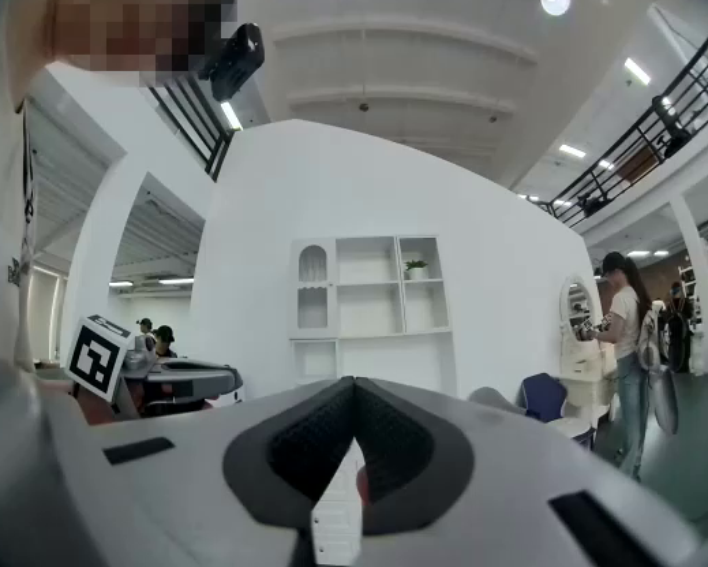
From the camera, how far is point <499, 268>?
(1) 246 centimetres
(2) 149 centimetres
(2) 149 centimetres
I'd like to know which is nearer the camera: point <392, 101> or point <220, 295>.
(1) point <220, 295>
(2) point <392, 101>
(1) point <220, 295>
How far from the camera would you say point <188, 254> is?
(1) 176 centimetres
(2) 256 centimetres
(2) 256 centimetres
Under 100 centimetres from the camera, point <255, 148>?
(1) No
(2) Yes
(1) No
